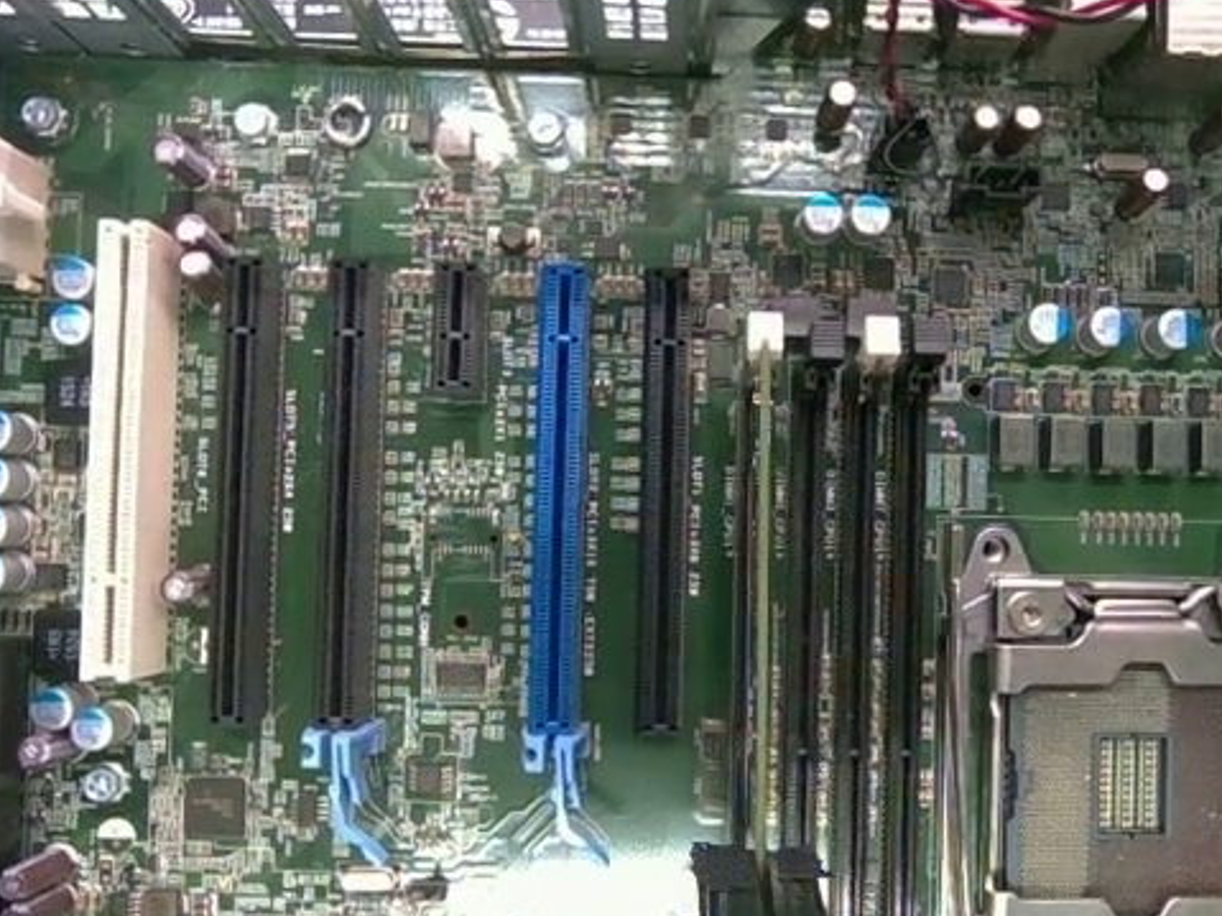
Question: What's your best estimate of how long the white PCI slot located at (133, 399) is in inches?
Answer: 3.4 inches.

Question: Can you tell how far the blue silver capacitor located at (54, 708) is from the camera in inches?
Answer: 7.5 inches.

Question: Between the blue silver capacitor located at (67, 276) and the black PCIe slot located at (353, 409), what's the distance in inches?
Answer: 2.3 inches.

